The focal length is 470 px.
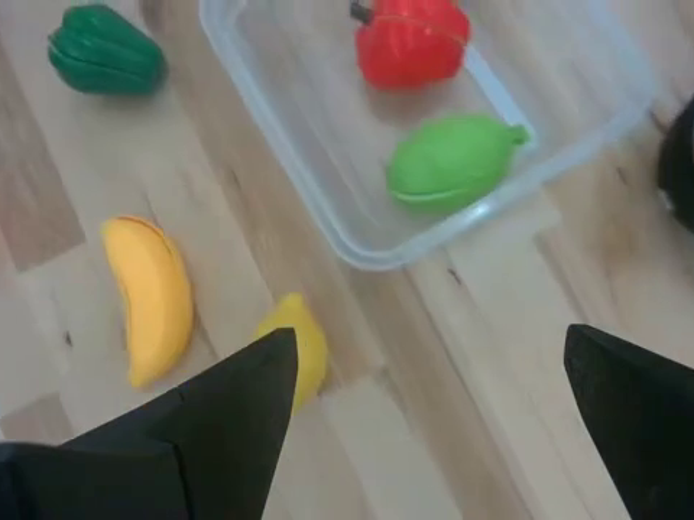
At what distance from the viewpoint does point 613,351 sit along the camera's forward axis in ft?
0.272

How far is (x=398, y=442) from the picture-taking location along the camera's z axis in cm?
26.8

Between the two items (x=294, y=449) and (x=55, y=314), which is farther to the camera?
(x=55, y=314)

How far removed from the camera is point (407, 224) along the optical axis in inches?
11.04

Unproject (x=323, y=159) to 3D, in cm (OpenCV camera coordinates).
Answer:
(-1.4, -6.1, 29.0)

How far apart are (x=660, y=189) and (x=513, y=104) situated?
0.326 feet

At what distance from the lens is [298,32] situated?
0.300 m

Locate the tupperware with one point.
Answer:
(415, 130)

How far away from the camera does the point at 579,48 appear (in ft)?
0.920

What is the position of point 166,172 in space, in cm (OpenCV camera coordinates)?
(-11.0, -5.4, 30.0)

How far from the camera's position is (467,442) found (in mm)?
264

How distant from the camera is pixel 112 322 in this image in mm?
293

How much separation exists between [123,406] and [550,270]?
0.264 metres

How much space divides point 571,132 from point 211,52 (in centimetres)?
23.0

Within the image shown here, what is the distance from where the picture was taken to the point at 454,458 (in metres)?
0.264

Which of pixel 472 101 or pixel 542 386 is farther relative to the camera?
pixel 472 101

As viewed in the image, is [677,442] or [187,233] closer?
[677,442]

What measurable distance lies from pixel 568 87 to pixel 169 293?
264 millimetres
